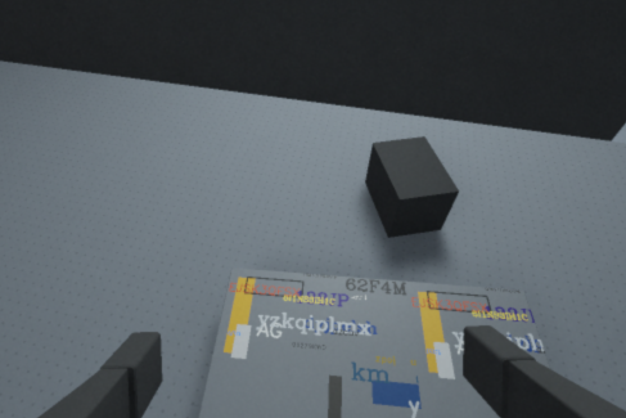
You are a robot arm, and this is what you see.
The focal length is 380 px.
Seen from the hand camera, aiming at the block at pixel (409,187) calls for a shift up.
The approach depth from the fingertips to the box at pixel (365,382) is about 12.0cm.
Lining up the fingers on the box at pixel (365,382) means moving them 4.6cm to the right and 7.9cm down.
